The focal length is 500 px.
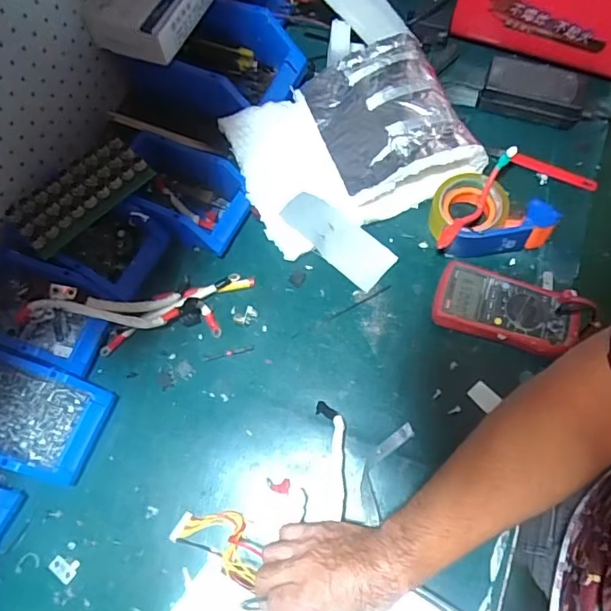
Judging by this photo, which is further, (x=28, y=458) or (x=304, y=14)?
(x=304, y=14)

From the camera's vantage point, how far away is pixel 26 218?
63.0 centimetres

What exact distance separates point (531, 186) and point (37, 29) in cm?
115.2

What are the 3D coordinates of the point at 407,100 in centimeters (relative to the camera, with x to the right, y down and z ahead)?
(14.1, -28.5, 69.7)

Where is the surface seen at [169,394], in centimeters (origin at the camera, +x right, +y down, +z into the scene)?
(-17.6, 11.5, 65.0)

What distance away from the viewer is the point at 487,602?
1.815ft

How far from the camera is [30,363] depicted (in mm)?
584

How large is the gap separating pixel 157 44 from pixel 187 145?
0.13 metres

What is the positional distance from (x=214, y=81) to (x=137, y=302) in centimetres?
32.3

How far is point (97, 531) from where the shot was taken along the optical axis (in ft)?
1.94

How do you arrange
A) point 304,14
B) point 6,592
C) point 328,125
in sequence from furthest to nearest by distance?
1. point 304,14
2. point 328,125
3. point 6,592

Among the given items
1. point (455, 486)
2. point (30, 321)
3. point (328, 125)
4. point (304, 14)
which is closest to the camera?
point (455, 486)

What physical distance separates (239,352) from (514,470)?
38.2cm

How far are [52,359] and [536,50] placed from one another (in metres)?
0.86

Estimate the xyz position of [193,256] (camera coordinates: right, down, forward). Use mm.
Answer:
(-159, -70, 713)

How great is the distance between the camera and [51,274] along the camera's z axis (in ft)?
2.07

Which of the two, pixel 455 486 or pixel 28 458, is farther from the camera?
pixel 28 458

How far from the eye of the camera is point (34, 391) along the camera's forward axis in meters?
0.63

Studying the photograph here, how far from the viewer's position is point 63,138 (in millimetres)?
712

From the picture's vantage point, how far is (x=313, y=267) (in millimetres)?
706

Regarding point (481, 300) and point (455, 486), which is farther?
point (481, 300)

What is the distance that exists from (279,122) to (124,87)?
0.833 feet

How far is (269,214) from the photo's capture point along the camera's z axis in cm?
68.7
